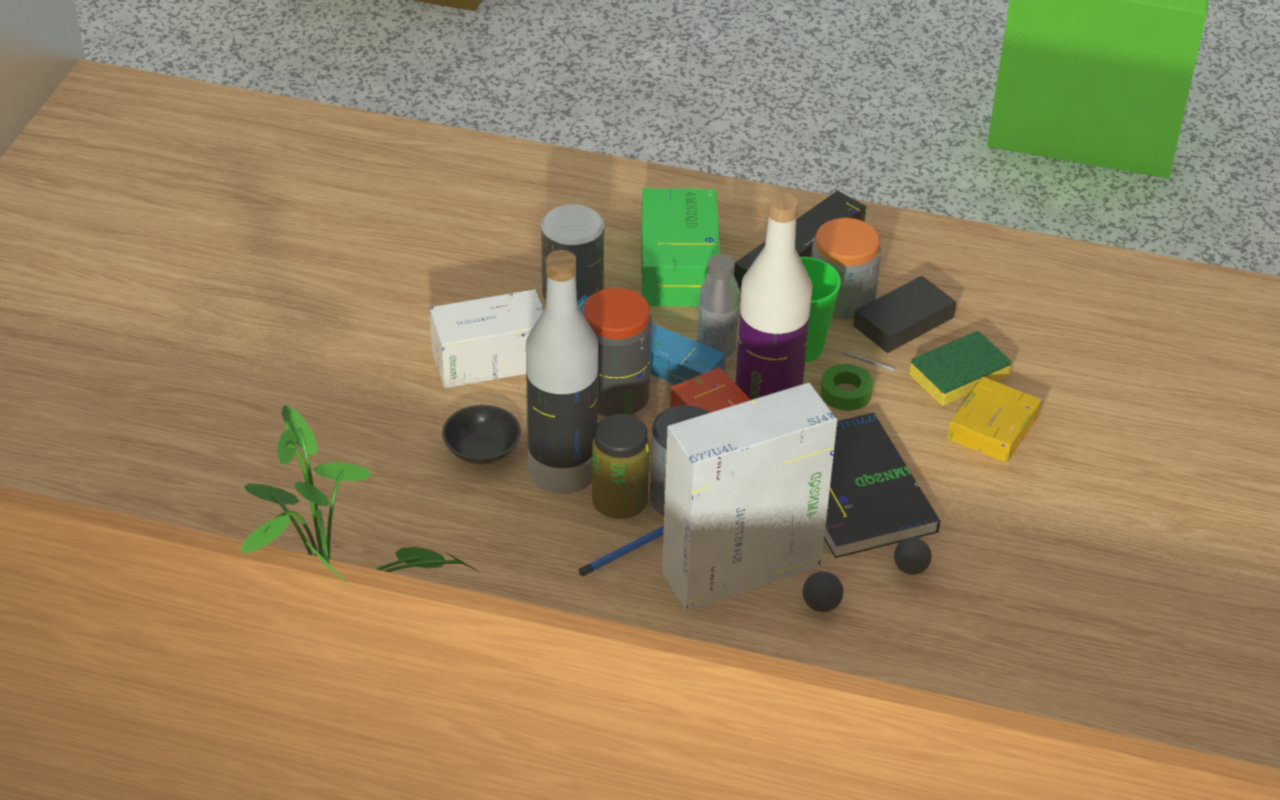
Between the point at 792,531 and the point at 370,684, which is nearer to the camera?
the point at 370,684

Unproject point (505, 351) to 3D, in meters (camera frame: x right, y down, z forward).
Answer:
(-0.153, -0.055, 2.545)

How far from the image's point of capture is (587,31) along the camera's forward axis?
4.30 m

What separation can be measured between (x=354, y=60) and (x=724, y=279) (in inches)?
74.32

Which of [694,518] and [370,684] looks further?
[694,518]

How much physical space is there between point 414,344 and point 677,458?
51.8 cm

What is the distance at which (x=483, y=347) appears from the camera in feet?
8.30

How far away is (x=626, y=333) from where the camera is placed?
244.0cm

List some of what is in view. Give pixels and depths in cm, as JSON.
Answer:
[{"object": "jar", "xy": [620, 466], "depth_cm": 234.9}, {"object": "bottle", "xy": [719, 307], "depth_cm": 252.7}]

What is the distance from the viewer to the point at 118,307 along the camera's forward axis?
104.30 inches

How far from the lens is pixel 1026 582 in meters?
2.36

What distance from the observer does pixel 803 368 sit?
247.9 cm

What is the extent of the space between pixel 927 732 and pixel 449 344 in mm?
860

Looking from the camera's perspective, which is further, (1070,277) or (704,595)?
(1070,277)

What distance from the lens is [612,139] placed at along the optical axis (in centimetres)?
404.8

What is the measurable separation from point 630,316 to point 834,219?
0.33 meters

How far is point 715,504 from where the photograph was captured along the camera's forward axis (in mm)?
2224

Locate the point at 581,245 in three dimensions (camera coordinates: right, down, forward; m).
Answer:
(-0.068, -0.179, 2.587)
